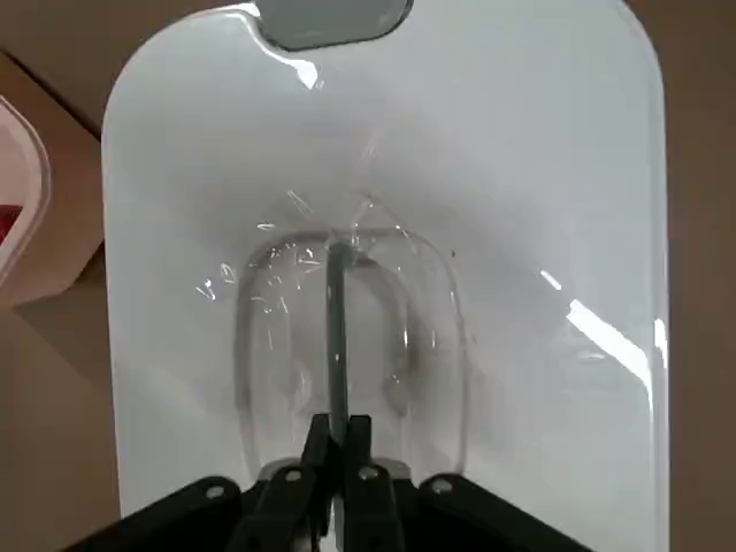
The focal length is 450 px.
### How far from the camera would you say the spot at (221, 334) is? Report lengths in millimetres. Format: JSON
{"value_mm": 197}

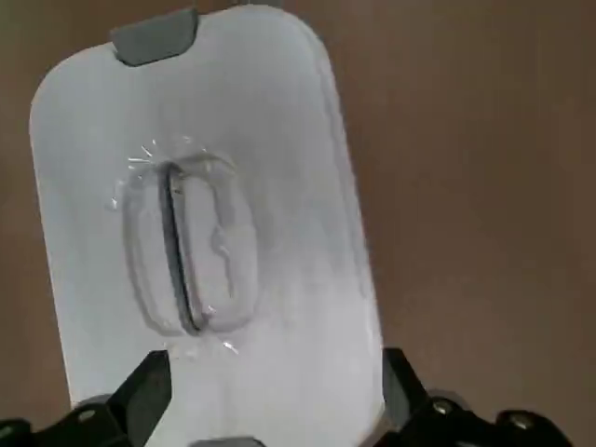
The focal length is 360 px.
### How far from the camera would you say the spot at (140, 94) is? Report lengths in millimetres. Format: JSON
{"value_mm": 257}

